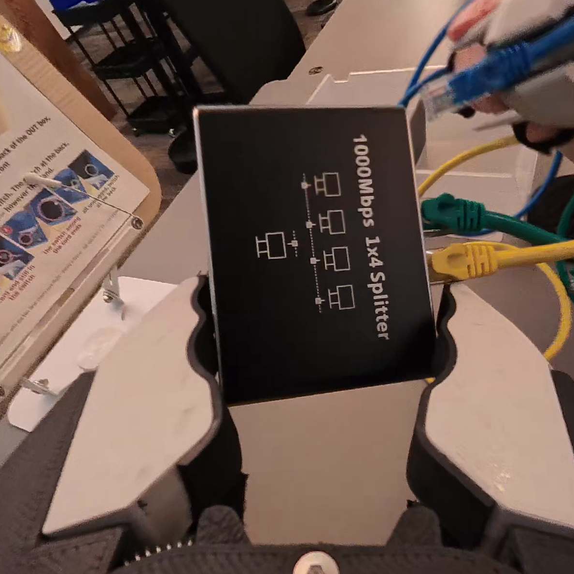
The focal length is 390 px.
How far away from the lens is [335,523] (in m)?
0.309

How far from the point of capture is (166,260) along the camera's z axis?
0.602 metres

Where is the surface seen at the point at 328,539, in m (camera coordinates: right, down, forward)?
(0.036, 0.206, 0.304)

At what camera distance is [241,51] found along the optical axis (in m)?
1.018

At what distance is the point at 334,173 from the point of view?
0.366 ft

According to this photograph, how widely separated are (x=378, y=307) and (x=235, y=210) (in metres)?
0.048

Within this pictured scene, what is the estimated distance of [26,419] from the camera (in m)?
0.488

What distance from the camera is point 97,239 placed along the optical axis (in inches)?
15.76

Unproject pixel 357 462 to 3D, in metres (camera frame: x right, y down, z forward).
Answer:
(0.066, 0.156, 0.333)

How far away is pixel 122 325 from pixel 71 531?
1.645ft

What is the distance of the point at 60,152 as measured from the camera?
0.396m

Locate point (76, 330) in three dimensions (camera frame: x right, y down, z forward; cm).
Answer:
(-27.4, 6.1, 55.4)

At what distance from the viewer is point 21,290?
35.7 cm

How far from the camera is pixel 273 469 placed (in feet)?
1.162
